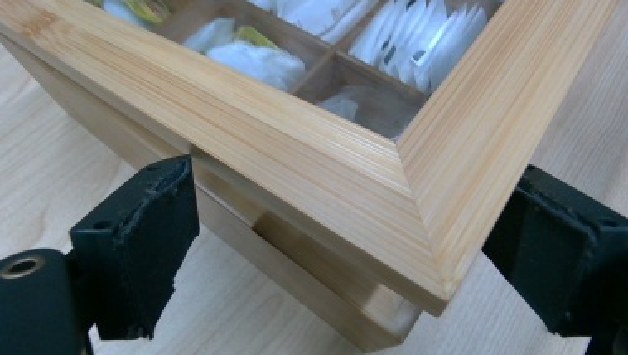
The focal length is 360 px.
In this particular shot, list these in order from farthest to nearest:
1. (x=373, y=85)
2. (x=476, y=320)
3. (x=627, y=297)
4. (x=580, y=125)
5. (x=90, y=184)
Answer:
(x=580, y=125) > (x=90, y=184) > (x=476, y=320) > (x=373, y=85) > (x=627, y=297)

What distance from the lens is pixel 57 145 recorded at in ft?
0.707

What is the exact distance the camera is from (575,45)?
9.3cm

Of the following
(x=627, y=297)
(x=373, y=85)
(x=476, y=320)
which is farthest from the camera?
(x=476, y=320)

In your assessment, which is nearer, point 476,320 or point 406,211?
point 406,211

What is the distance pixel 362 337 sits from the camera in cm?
13.5

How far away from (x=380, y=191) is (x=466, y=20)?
130 mm

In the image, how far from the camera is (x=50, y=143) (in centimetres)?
21.6

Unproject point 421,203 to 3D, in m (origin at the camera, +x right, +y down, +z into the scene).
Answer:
(0.022, 0.005, 0.075)

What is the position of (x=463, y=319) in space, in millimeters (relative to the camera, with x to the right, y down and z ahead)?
(71, 67, 169)

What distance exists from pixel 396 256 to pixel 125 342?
153 mm

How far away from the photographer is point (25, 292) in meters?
0.057

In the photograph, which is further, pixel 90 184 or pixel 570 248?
pixel 90 184

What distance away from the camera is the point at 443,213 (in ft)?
0.241

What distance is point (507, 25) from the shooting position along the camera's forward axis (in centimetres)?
9.7

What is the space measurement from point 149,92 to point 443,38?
12.6 centimetres

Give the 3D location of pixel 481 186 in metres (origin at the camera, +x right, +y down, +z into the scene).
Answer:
(0.035, 0.002, 0.076)

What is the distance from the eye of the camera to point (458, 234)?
2.80 inches

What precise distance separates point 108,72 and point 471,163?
10.1cm

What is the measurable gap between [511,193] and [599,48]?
25.7cm

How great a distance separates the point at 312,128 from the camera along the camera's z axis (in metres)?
0.087

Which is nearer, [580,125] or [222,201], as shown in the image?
[222,201]

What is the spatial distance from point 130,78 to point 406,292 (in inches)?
3.63
